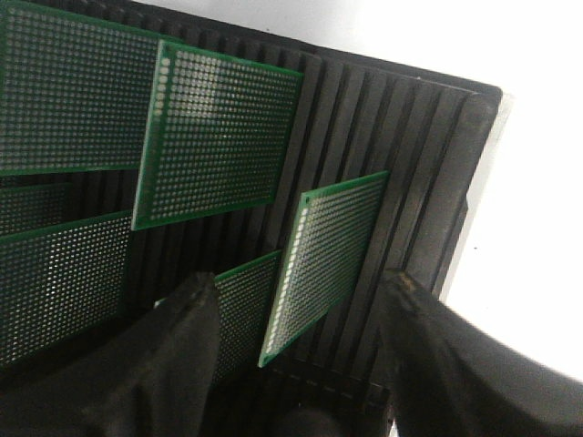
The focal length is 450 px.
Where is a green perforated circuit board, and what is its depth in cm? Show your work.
Position in the image: (223, 109)
Edges: (205, 214), (232, 56)
Apparent size = √((232 - 205)² + (214 - 56)²) = 160 px
Physical size ≈ 5.9 cm
Distance from the camera = focal length · physical size / apparent size = 450 · 5.9 / 160 = 16.6 cm
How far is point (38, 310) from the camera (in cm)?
19.4
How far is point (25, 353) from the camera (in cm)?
19.2
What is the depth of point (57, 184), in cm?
22.6
